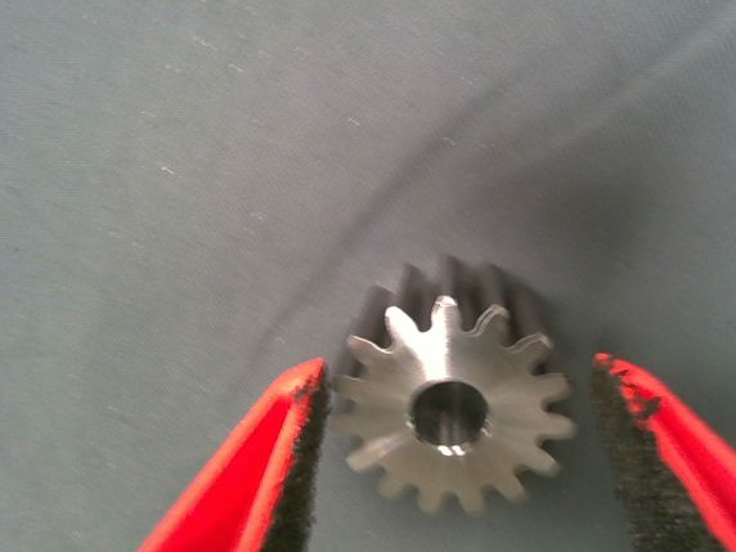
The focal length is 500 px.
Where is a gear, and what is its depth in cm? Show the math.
Pixel: (450, 414)
Opposite edges: (453, 299), (453, 493)
Size in the image = 493 - 299 = 194 px
Physical size ≈ 4.2 cm
Depth = focal length * physical size / size in the image = 500 * 4.2 / 194 = 10.8 cm
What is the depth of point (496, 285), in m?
0.118
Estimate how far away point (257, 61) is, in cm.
11.4
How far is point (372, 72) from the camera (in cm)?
11.2
